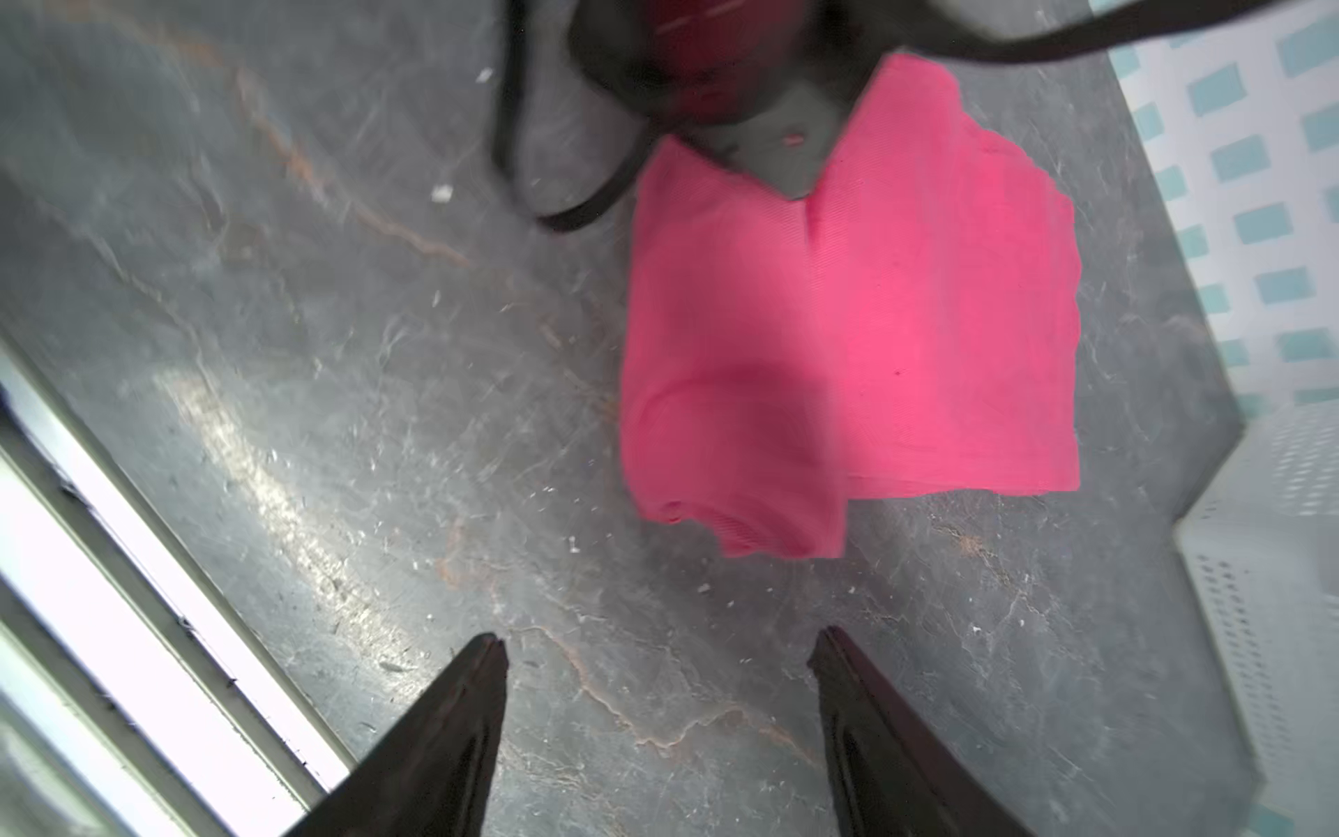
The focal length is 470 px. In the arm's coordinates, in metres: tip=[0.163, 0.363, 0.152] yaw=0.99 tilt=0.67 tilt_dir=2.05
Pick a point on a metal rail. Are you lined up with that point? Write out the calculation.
Metal rail: pixel (144, 580)
Where the gripper would land if it went straight down: (555, 551)
Offset right in the image ≈ -0.152 m
Offset up in the image ≈ -0.003 m
Image right, in the arm's axes = (cos(yaw), sin(yaw)) = (cos(0.99), sin(0.99)) = (0.549, 0.836)
Image up, in the arm's axes = (-sin(yaw), cos(yaw)) = (-0.836, 0.549)
Move = offset right × image right + offset up × image up = -0.152 × (0.549, 0.836) + (-0.003) × (-0.836, 0.549) = (-0.081, -0.129) m
Target = tip + move = (0.163, 0.363) + (-0.081, -0.129) = (0.082, 0.234) m
Length of the move = √((-0.081)² + (-0.129)²) = 0.152 m
Lined up (within 0.02 m)? 0.152 ≥ 0.02, so no
